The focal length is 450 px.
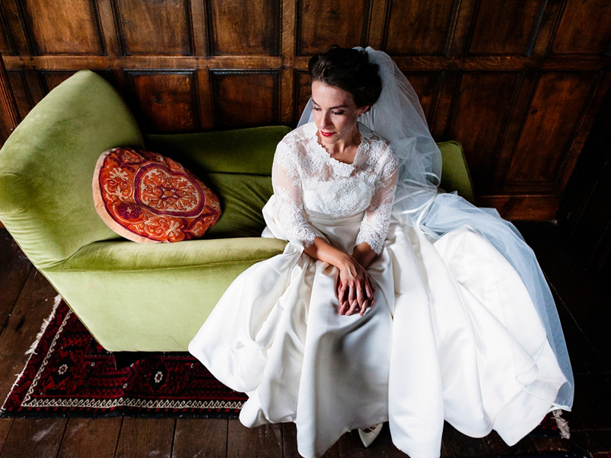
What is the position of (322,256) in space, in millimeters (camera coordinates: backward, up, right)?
(-1631, -100, 60)

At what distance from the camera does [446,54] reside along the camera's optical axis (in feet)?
7.03

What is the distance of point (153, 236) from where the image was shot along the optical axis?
5.37ft

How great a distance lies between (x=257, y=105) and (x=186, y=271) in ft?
3.45

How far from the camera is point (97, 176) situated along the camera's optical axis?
5.26 feet

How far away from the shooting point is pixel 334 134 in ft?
4.95

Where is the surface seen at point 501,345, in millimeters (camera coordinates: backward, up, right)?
(-1437, -366, 612)

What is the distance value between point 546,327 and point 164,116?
6.15ft

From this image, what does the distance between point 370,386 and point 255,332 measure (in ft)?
1.39

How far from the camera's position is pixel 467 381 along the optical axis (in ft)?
4.78

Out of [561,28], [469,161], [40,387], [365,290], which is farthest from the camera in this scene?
[469,161]

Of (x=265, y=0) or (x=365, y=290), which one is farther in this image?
(x=265, y=0)

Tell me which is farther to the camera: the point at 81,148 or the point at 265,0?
the point at 265,0

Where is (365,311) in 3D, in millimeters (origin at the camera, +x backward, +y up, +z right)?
(-1470, -268, 194)

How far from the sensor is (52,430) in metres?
1.68

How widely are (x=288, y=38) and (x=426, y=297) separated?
1.29m

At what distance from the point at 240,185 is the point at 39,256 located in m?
0.97

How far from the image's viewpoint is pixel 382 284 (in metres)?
1.55

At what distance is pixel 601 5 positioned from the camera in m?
2.09

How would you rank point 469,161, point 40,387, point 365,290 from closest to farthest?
point 365,290 → point 40,387 → point 469,161

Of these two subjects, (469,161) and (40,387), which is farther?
(469,161)

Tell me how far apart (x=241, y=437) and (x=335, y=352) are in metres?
0.58

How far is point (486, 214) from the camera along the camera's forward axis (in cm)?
174
